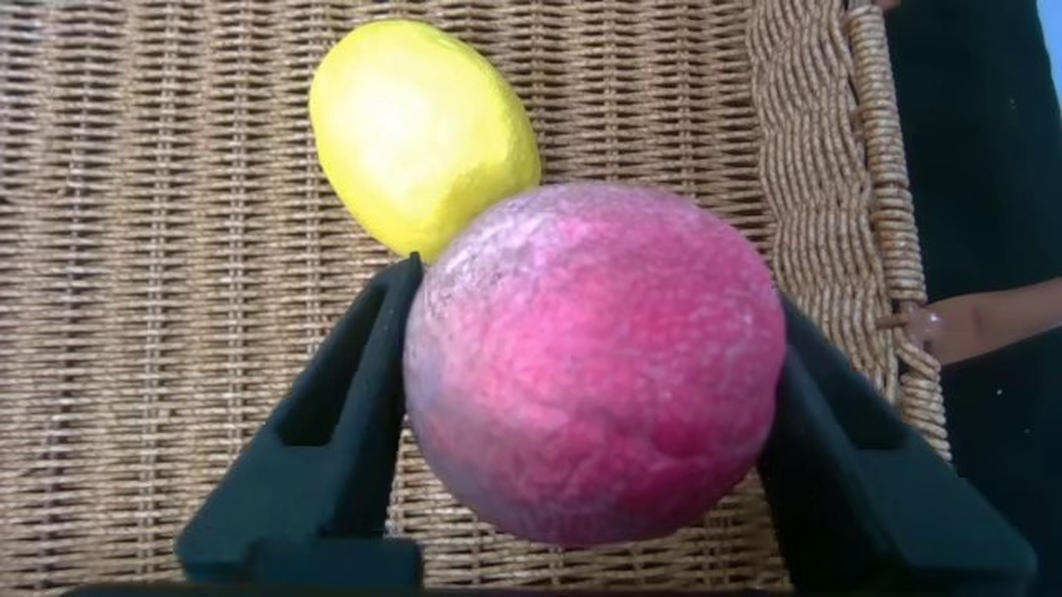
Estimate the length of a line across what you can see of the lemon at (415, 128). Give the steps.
Physical size ≈ 5.9 cm
Opposite edges: (334, 187), (496, 70)
Size in pixels = √((496 - 334)² + (187 - 70)²) = 200 px
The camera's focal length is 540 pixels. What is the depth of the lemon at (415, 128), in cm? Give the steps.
Depth = focal length × physical size / size in pixels = 540 × 5.9 / 200 = 15.9 cm
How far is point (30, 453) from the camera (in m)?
0.185
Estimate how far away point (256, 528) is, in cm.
6.4
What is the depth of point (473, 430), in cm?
7.9
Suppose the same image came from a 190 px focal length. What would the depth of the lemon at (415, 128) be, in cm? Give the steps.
Depth = focal length × physical size / size in pixels = 190 × 5.9 / 200 = 5.6 cm
